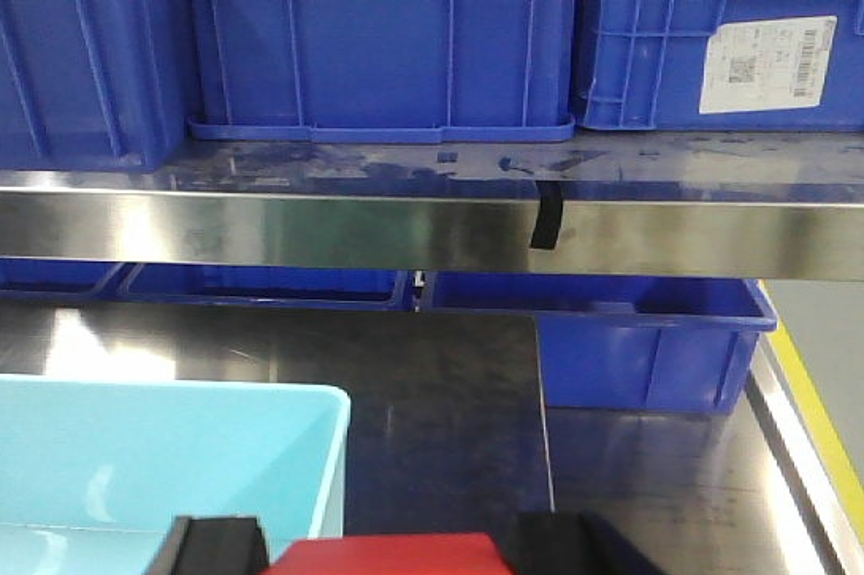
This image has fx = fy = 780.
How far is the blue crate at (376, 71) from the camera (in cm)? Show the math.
Real size ≈ 32.7 cm
Edges: (200, 71), (569, 71)
Size in pixels = 569 - 200 = 369 px
Depth = focal length × real size / size in pixels = 780 × 32.7 / 369 = 69.1 cm
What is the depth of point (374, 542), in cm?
11.3
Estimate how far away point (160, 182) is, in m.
0.606
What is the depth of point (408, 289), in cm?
109.7
